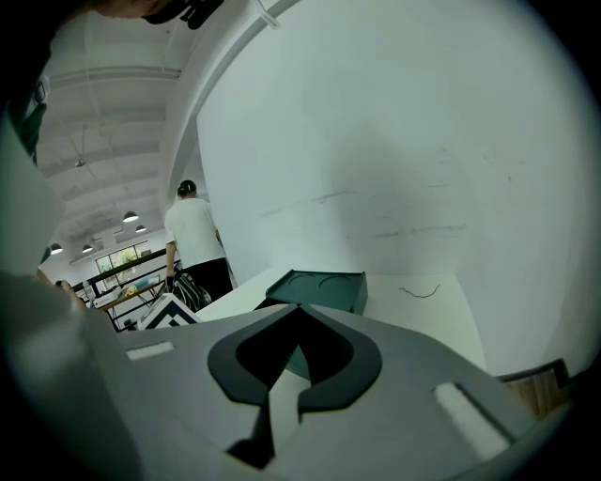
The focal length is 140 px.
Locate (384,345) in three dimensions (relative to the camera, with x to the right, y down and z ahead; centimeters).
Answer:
(3.9, 5.1, 5.2)

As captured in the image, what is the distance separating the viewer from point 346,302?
0.934 feet

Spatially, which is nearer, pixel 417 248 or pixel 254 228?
pixel 417 248

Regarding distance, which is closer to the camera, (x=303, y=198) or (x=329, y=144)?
(x=329, y=144)

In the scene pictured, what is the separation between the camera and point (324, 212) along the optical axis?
490 mm

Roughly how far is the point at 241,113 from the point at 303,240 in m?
0.721

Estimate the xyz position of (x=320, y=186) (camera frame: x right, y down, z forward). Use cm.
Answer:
(6.6, -17.3, 46.6)

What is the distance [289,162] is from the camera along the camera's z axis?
50.2 cm

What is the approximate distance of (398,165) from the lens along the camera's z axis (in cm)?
31.3

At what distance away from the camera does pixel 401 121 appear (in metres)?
0.265

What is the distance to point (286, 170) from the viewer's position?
0.523m

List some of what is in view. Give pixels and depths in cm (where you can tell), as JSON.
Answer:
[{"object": "box", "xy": [319, 288], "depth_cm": 35.5}, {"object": "person", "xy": [195, 240]}]

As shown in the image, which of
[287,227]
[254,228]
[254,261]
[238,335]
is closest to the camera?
[238,335]

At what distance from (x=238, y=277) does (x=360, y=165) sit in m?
1.157

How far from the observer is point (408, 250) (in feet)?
1.184

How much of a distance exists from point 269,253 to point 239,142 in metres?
0.611

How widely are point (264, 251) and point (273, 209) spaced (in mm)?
261

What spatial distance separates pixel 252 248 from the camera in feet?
2.732
